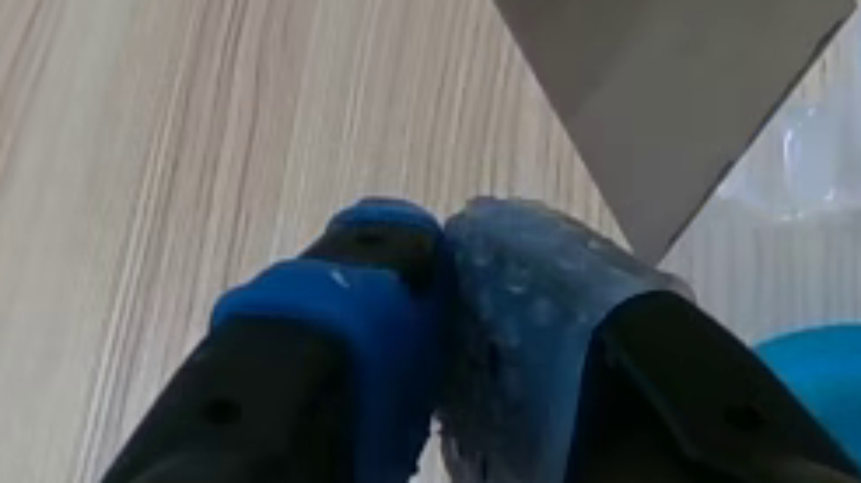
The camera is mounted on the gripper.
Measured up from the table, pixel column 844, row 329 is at 0.038 m.
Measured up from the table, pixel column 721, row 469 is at 0.207 m.
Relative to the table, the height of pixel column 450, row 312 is 0.187 m.
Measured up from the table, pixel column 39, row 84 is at 0.000 m.
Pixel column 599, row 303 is 0.198 m above the table.
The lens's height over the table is 0.290 m.
